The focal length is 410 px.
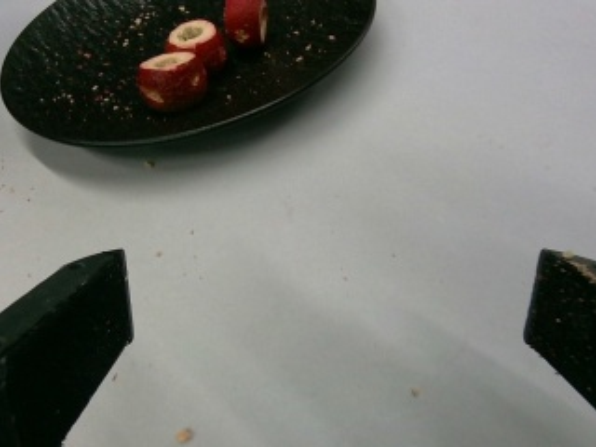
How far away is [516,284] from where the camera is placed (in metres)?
0.132

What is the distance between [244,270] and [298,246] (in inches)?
0.86

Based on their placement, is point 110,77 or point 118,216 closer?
point 118,216

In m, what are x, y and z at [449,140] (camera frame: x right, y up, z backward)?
(0.064, 0.035, -0.172)

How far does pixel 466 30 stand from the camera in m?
0.216

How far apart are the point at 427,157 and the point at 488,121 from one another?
34 millimetres

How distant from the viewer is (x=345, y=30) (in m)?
0.196

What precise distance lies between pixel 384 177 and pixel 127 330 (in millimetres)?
114

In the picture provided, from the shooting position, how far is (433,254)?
0.143 metres

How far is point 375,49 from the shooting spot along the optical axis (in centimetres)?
21.8

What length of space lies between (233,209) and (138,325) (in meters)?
0.057

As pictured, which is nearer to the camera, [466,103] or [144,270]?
[144,270]

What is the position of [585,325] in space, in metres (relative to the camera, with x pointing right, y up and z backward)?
(0.052, -0.018, -0.074)

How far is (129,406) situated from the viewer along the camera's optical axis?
4.93 inches

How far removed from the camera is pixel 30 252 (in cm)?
16.7

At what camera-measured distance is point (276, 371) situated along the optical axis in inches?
4.97

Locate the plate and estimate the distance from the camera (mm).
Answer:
(84, 103), 201 mm

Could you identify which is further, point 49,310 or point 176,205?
point 176,205
